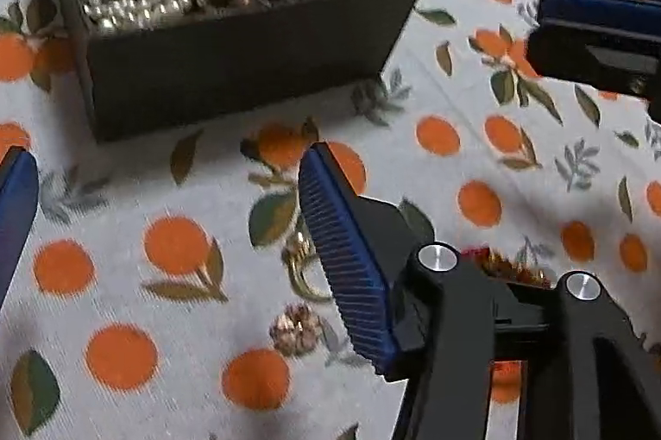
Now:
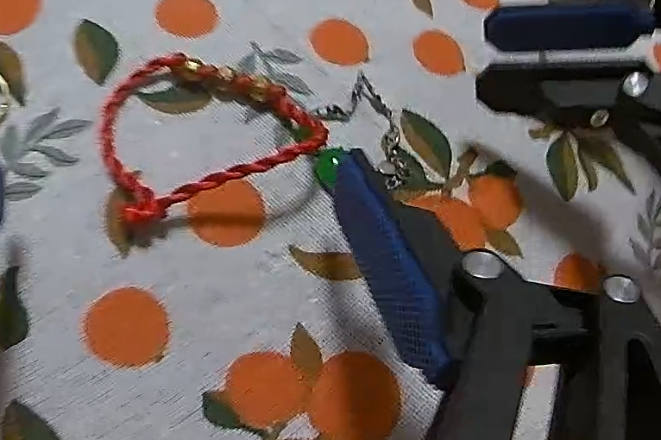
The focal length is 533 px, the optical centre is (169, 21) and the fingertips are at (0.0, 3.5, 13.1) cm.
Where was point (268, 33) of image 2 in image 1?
[534, 228]
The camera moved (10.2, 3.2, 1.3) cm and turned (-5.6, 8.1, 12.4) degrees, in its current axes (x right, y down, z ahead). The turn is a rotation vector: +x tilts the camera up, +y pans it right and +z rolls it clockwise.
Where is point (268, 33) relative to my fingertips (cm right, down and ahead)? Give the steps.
In image 1: (534, 228)
Lens distortion: too large to triangulate
Estimated depth ~ 17.8 cm
Right of the camera = (x - centre x) * depth / focal length = (268 - 169) * 17.8 / 533 = 3.3 cm
Down from the camera = (y - centre y) * depth / focal length = (33 - 21) * 17.8 / 533 = 0.4 cm
From the fingertips = (right, down, depth) - fingertips = (3.3, 0.4, 17.8) - (0.0, 3.5, 13.1) = (3.3, -3.1, 4.7) cm
Between the fingers? no
